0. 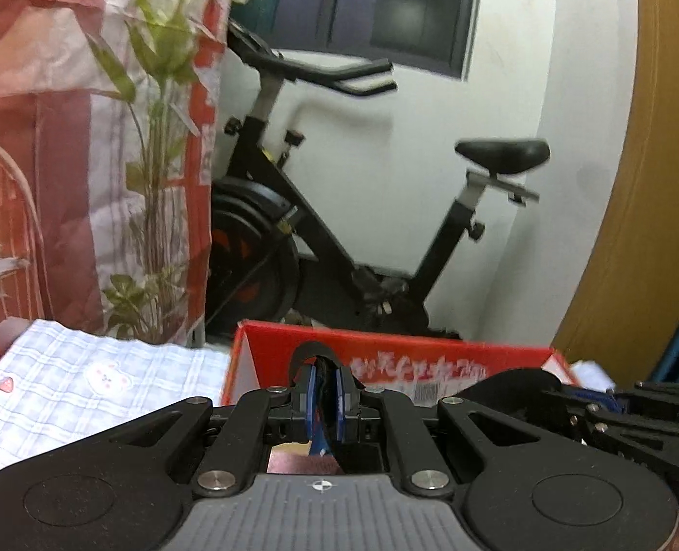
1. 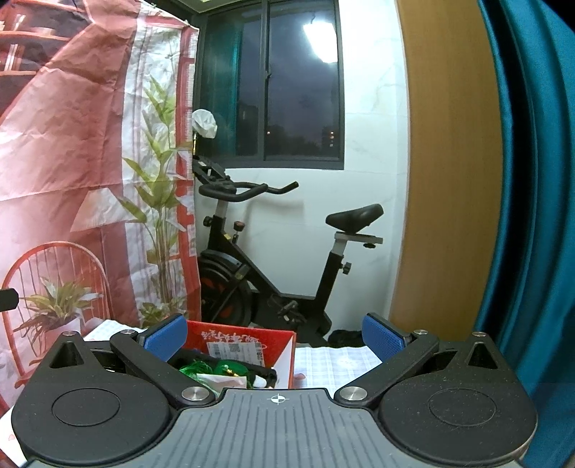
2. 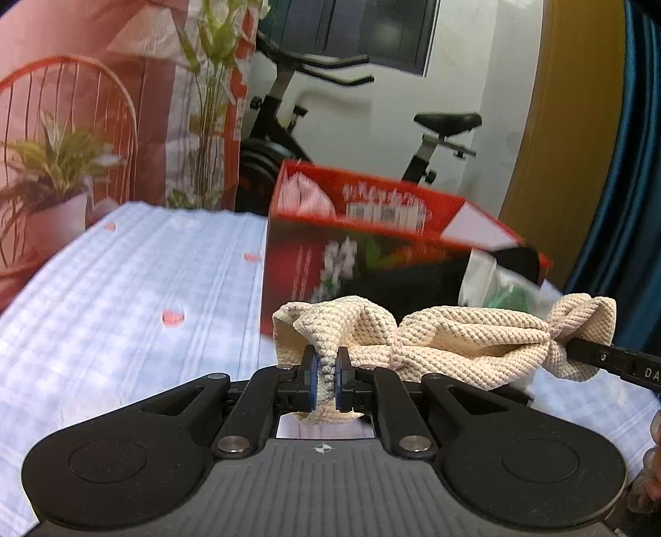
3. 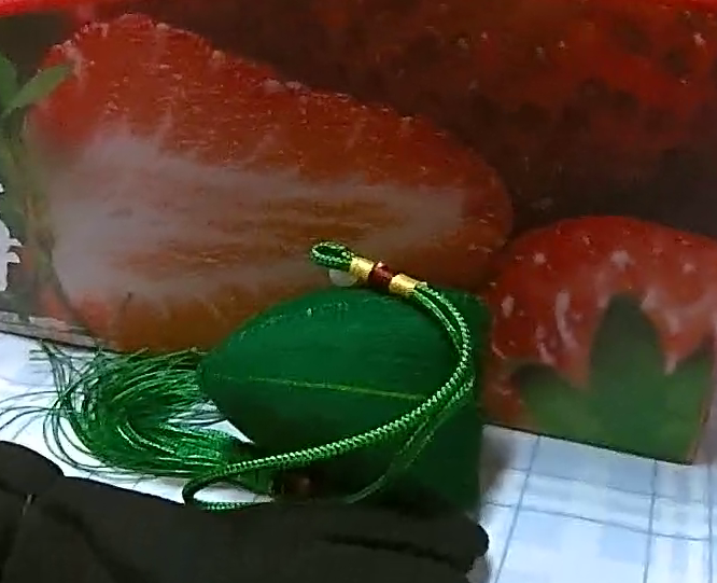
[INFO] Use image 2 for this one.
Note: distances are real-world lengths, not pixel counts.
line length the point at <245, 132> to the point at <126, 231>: 0.81 meters.
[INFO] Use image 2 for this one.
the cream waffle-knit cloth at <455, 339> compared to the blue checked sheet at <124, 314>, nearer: The cream waffle-knit cloth.
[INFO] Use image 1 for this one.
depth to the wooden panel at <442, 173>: 0.60 meters.
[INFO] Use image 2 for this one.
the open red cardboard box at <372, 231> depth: 0.24 meters.
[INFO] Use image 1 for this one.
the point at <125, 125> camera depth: 0.74 meters.
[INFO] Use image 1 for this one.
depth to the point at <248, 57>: 1.46 meters.
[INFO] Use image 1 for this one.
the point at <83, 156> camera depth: 0.62 meters.
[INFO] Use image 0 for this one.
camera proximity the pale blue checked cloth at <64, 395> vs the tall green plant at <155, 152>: The pale blue checked cloth.
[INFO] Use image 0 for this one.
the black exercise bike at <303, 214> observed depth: 0.95 meters.
